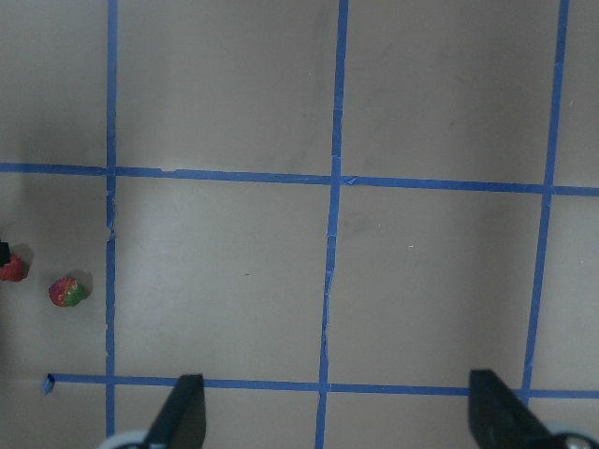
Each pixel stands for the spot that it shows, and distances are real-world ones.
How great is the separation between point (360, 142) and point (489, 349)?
279 mm

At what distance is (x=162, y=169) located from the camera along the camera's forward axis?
0.470 meters

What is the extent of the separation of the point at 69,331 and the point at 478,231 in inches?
18.57

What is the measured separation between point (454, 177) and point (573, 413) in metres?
0.316

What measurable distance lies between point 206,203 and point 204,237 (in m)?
0.037

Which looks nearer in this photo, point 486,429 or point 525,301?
point 486,429

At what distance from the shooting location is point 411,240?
1.584ft

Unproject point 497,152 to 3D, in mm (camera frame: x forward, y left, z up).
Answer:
(473, -214, 80)

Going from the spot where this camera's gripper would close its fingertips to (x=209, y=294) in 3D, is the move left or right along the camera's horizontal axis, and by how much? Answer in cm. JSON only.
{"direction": "left", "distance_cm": 11.5}

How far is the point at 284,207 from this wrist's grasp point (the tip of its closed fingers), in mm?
327

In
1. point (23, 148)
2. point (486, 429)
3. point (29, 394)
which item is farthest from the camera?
point (29, 394)

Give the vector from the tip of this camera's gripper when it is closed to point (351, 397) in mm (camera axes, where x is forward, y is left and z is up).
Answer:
(342, -46, -140)

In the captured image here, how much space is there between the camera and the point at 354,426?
507mm

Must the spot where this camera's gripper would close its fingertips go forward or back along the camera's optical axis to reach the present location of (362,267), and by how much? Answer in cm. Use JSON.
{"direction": "forward", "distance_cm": 32.5}

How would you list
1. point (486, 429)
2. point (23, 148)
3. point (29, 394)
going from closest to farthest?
point (486, 429)
point (23, 148)
point (29, 394)

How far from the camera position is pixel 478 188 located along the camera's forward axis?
0.477 meters

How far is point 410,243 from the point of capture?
48.3 cm

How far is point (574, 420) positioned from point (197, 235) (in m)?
0.488

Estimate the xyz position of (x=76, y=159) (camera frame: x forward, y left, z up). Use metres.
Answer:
(0.467, 0.242, 0.072)

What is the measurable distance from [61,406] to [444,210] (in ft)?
1.606

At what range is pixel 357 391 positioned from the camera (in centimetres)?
50.2

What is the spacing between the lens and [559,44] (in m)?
0.461

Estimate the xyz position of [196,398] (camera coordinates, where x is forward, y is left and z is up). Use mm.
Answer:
(135, 33, -54)

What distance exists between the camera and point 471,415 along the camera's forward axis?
0.145m

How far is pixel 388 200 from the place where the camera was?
477 mm

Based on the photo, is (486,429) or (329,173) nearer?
(486,429)

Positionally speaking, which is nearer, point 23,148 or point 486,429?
point 486,429
